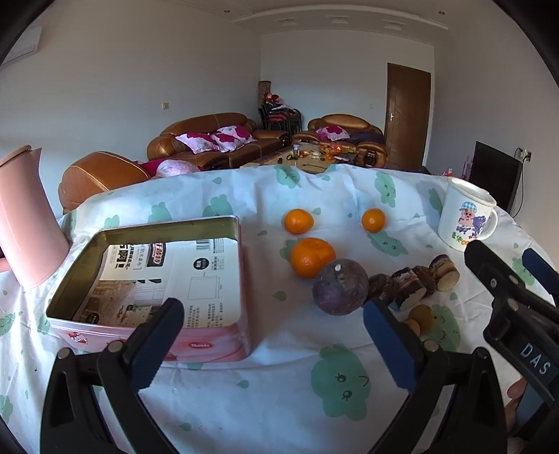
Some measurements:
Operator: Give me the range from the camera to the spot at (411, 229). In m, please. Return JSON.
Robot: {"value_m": 0.305}
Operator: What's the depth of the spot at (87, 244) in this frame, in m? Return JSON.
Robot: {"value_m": 0.186}
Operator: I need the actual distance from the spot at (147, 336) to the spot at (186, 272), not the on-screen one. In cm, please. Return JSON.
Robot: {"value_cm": 17.0}
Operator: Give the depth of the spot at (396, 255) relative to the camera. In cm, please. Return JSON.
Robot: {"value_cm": 25.0}
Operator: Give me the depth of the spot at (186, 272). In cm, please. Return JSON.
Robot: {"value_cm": 22.4}
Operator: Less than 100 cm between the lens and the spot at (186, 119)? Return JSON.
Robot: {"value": false}
